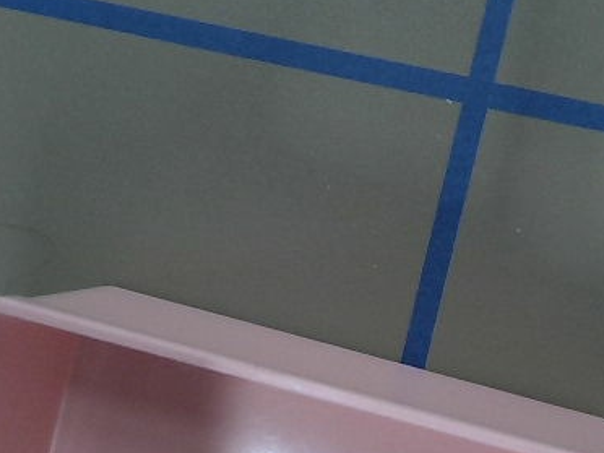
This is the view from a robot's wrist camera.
Operator: From the viewpoint of this shot, is the spot at pixel (101, 159) under 10 cm away?
Robot: Nope
Operator: At what distance from the camera does the spot at pixel (236, 405) appear?
Robot: 29.9 cm
Operator: Camera-to-spot at pixel (473, 109) range?
Robot: 29.5 cm
